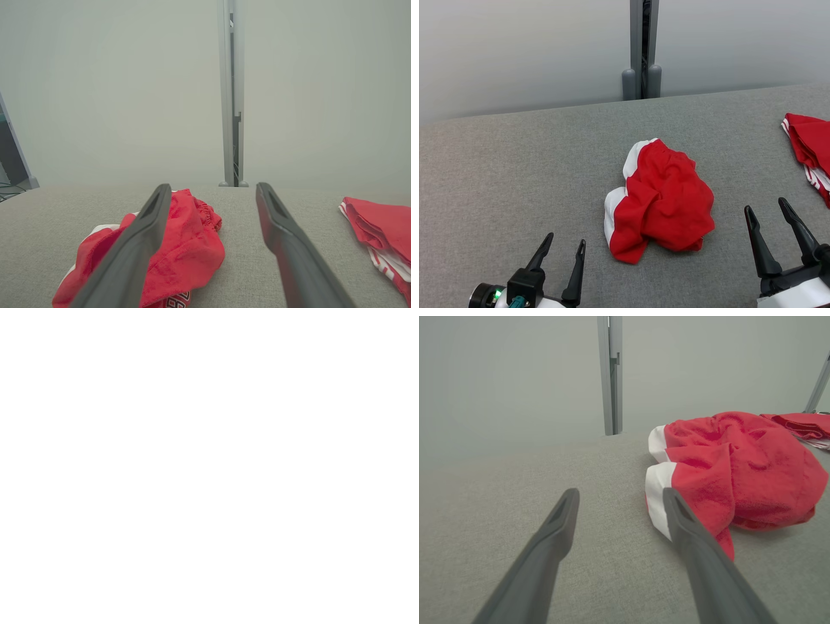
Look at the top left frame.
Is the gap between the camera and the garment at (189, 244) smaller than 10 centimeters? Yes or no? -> No
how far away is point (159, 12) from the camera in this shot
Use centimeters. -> Approximately 68.4 centimeters.
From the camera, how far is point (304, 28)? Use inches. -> 24.2 inches or so.
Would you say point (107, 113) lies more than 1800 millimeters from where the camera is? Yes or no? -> No
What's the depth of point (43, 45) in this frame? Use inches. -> I'd say 31.7 inches.
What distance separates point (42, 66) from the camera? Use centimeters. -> Approximately 83.3 centimeters.
